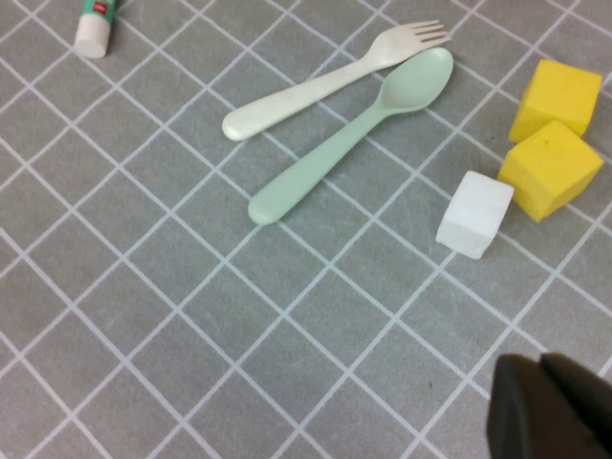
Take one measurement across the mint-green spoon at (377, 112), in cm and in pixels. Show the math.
Physical span ~ 16.1 cm
Edge pixels: (248, 211), (451, 56)
Span in the image = sqrt((451 - 248)**2 + (211 - 56)**2) = 255 px
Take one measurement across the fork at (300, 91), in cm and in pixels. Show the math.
Physical span ~ 16.2 cm
Edge pixels: (223, 129), (441, 24)
Span in the image = sqrt((441 - 223)**2 + (129 - 24)**2) = 242 px
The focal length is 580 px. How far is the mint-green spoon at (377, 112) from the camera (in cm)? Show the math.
Distance from the camera = focal length * physical span / span in the image = 580 * 16.1 / 255 = 36.6 cm
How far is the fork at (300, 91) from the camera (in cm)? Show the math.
Distance from the camera = focal length * physical span / span in the image = 580 * 16.2 / 242 = 38.8 cm
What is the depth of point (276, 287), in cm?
33.6
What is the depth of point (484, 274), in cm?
33.0
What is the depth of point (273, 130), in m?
0.372
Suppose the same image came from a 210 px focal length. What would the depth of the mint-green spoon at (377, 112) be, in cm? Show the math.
Distance from the camera = focal length * physical span / span in the image = 210 * 16.1 / 255 = 13.3 cm
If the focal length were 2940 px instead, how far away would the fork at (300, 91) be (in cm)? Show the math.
Distance from the camera = focal length * physical span / span in the image = 2940 * 16.2 / 242 = 196.8 cm
